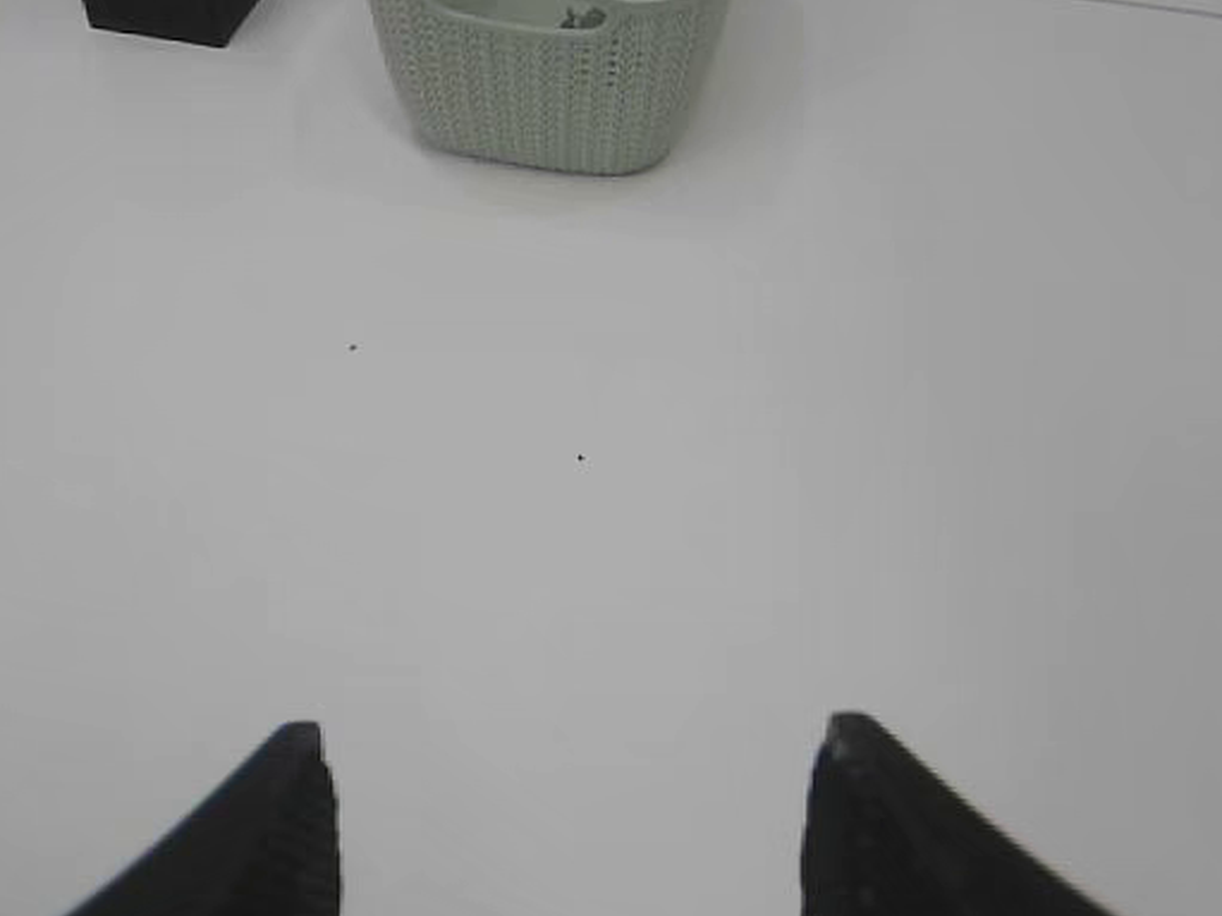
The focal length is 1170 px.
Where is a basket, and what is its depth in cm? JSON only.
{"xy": [539, 87], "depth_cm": 48.0}
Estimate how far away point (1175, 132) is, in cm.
55.2
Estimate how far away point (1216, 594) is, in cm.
39.5
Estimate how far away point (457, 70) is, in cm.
48.1
